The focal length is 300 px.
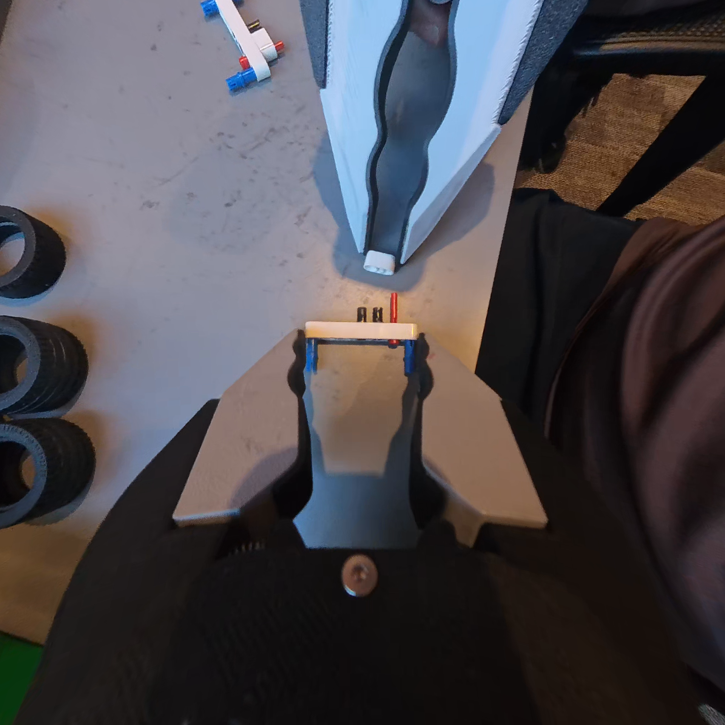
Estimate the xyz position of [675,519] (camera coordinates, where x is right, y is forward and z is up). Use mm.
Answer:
(157, 153, -79)

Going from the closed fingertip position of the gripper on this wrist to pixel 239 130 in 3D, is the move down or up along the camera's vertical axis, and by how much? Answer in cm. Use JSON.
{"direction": "up", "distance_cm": 11.2}

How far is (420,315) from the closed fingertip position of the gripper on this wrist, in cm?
3.1

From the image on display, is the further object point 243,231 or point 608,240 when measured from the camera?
point 608,240

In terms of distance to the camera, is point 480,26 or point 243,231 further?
point 243,231

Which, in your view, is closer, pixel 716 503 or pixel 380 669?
pixel 380 669

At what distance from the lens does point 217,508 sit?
6.3 cm

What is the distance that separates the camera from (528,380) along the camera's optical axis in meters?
0.243

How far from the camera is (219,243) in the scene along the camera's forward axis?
15.9 centimetres

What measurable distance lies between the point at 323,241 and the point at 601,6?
210mm

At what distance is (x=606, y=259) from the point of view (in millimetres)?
248

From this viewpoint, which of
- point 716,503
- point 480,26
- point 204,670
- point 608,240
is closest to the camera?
point 204,670

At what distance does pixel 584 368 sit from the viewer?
0.711 feet

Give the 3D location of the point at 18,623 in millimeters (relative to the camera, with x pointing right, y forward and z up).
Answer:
(-156, 138, -118)

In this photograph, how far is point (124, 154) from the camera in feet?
0.535

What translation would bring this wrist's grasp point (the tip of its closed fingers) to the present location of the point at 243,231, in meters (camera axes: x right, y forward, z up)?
(-0.062, 0.007, 0.054)

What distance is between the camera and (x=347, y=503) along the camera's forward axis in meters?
0.145

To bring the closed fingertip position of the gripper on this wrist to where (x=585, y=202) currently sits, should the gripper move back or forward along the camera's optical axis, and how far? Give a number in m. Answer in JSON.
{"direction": "forward", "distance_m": 0.738}

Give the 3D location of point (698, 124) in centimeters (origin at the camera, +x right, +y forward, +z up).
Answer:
(28.7, 26.0, 20.4)

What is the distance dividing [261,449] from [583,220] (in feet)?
1.042

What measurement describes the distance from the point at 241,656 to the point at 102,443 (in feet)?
0.498

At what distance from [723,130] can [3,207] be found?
498 millimetres

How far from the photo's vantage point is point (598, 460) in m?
0.194

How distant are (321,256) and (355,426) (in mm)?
89

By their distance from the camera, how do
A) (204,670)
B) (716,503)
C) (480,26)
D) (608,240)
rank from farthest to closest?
(608,240)
(716,503)
(480,26)
(204,670)

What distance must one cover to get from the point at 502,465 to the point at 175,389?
0.149 metres

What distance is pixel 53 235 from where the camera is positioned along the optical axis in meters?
0.153
